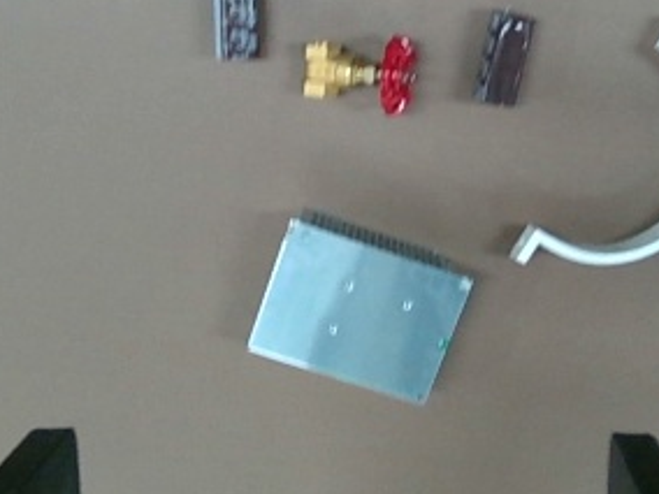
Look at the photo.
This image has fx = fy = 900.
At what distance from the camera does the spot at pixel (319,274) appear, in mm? Depth: 612 mm.
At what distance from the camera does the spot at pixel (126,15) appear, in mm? Depth: 603 mm.
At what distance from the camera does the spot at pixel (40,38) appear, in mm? Depth: 611 mm.
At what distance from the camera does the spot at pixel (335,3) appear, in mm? Depth: 592 mm.
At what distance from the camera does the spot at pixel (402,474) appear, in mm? Depth: 699 mm.
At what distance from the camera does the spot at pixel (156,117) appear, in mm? Depth: 624 mm.
